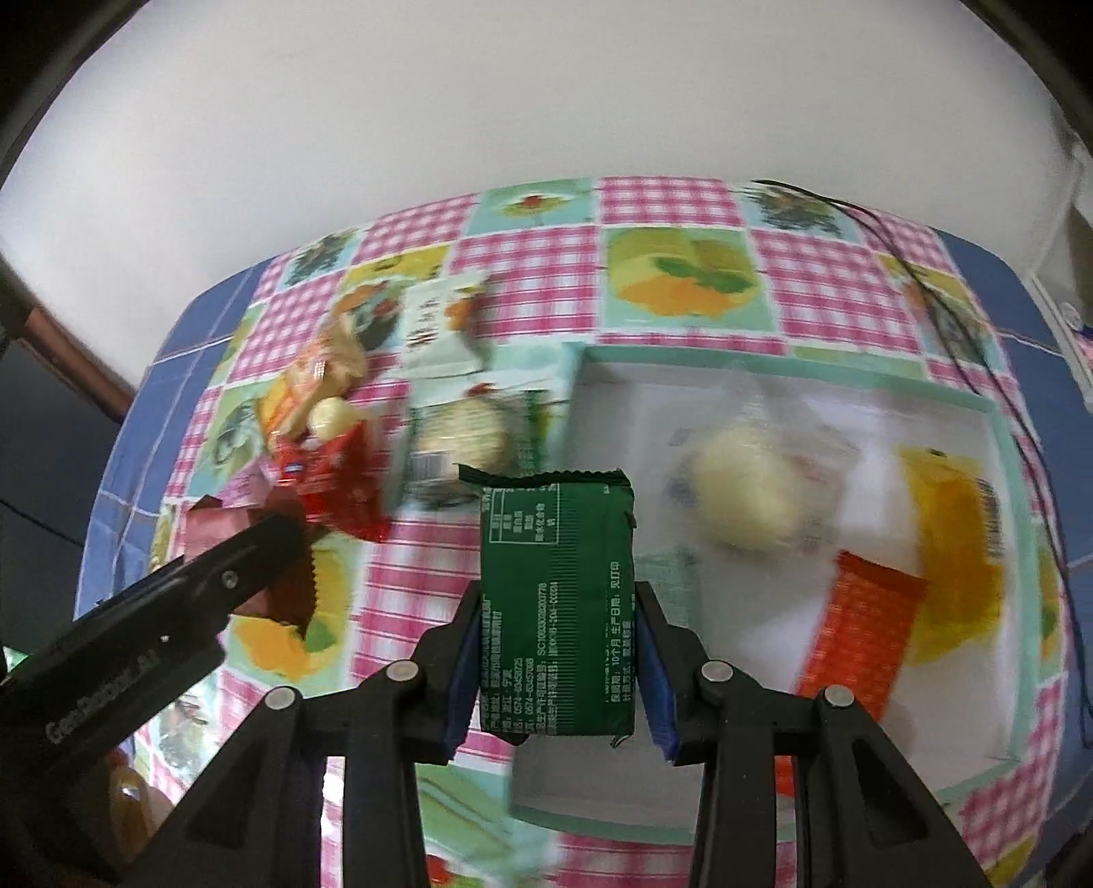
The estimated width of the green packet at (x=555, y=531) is 3.9 centimetres.
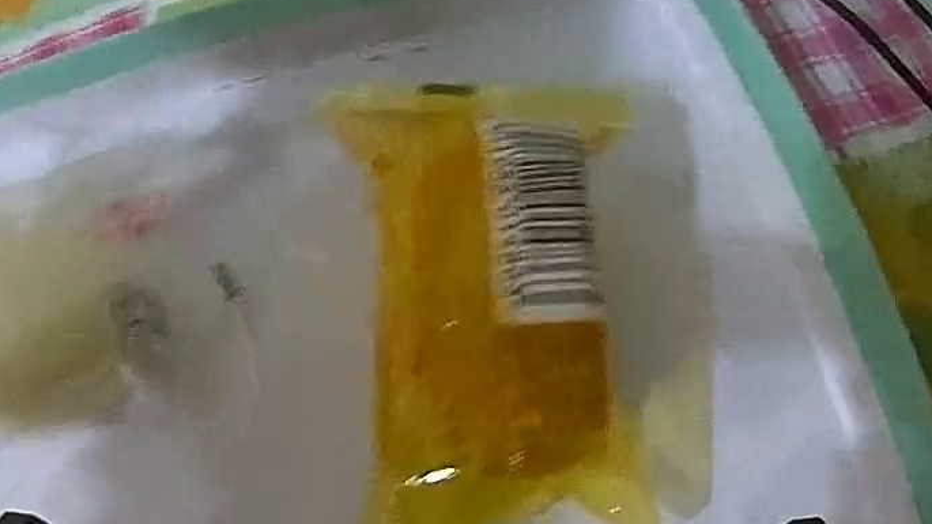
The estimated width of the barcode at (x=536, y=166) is 2.0 centimetres.
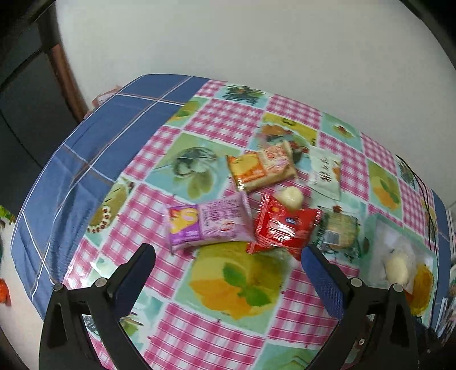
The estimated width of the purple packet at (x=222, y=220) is 4.6 centimetres.
